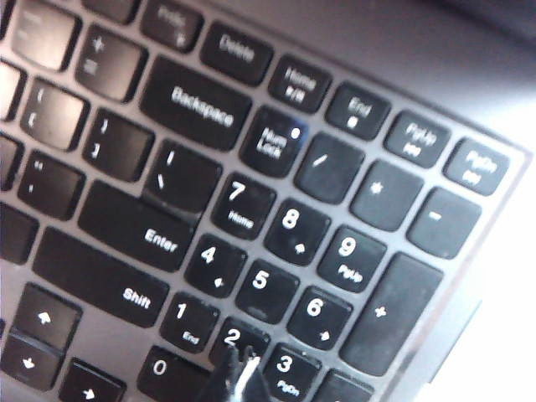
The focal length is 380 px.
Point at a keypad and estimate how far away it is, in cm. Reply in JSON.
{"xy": [298, 228], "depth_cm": 9.7}
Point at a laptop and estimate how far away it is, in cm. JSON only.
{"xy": [278, 177], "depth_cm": 9.5}
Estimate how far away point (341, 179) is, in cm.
9.3
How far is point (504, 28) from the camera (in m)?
0.081
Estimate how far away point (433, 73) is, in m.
0.088
